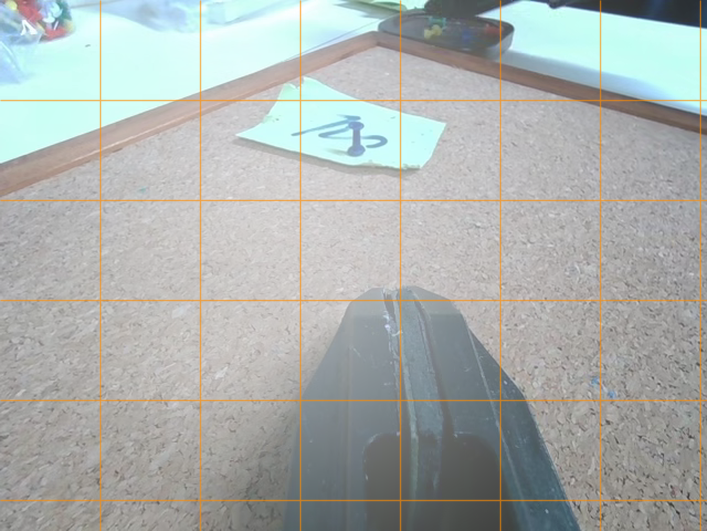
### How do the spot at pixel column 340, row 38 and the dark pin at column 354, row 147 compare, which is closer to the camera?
the dark pin at column 354, row 147

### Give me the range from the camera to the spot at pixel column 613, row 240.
roughly 146 millimeters

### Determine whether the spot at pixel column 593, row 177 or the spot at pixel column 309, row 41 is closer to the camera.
the spot at pixel column 593, row 177

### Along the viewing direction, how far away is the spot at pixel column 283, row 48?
roughly 306 millimeters

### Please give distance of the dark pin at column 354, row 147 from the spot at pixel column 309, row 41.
roughly 180 millimeters

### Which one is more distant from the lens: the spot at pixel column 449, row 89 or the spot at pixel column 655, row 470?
the spot at pixel column 449, row 89

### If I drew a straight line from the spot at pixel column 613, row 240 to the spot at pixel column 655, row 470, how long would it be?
roughly 80 millimeters

